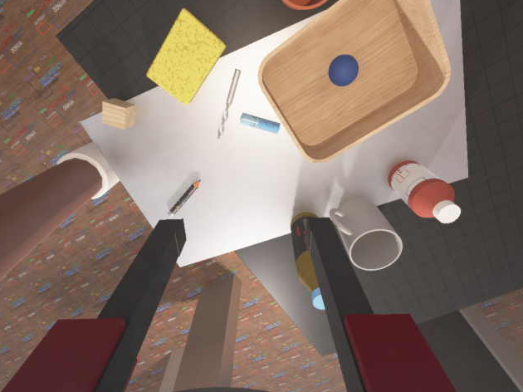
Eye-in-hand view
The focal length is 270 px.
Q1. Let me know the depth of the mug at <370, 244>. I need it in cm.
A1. 51.4

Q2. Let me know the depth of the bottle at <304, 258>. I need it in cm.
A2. 41.9

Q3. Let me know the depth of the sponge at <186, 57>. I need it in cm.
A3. 38.5

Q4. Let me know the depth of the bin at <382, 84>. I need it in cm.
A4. 42.0

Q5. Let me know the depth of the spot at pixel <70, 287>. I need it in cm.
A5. 193.0

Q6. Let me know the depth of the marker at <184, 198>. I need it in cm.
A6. 50.8

